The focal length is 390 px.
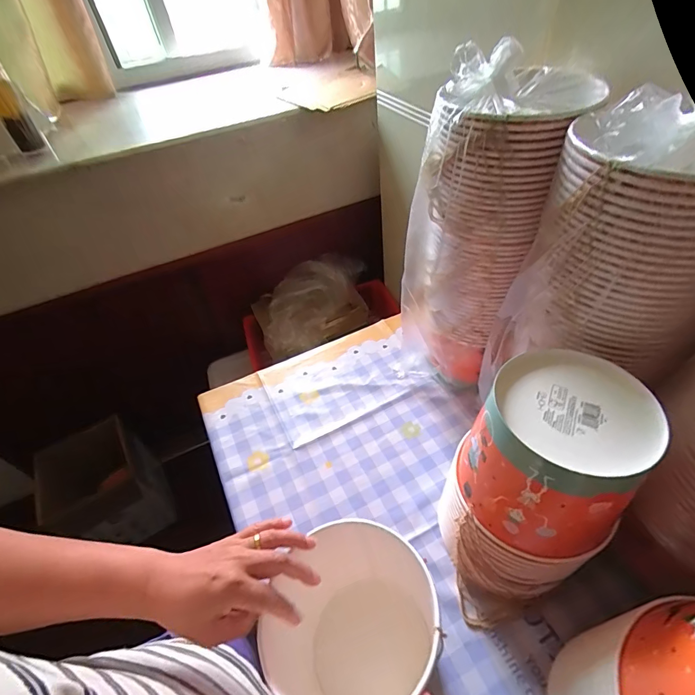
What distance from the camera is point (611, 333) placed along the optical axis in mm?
377

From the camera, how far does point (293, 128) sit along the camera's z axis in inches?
38.24

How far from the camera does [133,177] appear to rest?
86.0 centimetres

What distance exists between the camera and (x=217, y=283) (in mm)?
1119

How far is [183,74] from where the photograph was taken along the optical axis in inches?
50.70

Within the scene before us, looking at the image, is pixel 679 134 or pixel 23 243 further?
pixel 23 243

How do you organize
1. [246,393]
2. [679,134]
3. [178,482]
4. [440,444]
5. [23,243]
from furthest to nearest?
[178,482]
[23,243]
[246,393]
[440,444]
[679,134]

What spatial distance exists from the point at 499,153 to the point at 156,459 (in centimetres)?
140.9

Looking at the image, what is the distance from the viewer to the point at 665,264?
1.013ft

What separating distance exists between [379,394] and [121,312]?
2.540 feet

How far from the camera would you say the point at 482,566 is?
0.436m

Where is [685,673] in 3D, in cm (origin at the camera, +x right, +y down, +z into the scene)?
(20.6, 19.9, 23.9)

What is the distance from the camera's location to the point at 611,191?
0.308 meters

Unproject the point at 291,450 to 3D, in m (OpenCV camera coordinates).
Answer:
(-0.092, 0.168, 0.637)

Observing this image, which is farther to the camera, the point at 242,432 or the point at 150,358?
the point at 150,358

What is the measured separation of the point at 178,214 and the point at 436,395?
2.662ft

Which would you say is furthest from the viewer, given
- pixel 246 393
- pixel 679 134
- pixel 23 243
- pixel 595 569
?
pixel 23 243

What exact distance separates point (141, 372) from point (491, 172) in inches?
45.37

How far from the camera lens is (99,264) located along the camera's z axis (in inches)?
42.82

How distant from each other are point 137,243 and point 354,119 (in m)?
0.685

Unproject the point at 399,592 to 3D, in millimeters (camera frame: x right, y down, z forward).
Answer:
(60, 282, 449)

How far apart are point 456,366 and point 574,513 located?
355mm

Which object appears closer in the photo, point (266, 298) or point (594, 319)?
point (594, 319)
